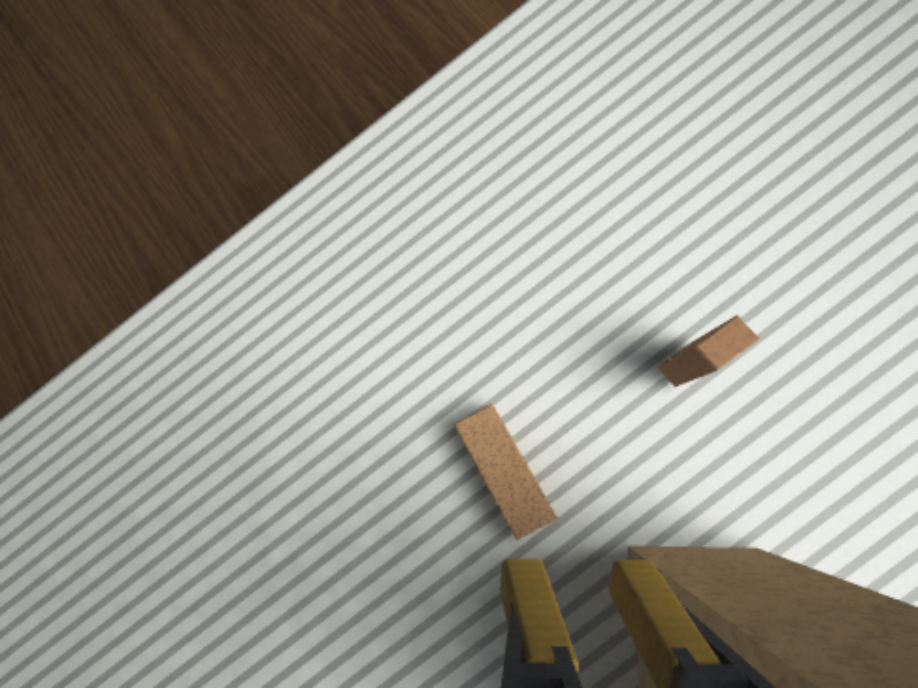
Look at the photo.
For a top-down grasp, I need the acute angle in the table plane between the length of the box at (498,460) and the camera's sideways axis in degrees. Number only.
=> 61
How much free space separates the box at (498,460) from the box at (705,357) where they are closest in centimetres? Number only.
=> 8.5
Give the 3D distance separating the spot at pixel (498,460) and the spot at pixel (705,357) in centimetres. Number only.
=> 10.4
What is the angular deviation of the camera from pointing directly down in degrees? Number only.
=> 14
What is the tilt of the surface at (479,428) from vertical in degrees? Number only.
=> 90
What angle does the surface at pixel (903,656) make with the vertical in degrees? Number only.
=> 0
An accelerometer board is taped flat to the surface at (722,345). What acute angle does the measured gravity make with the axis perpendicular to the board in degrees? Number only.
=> 0
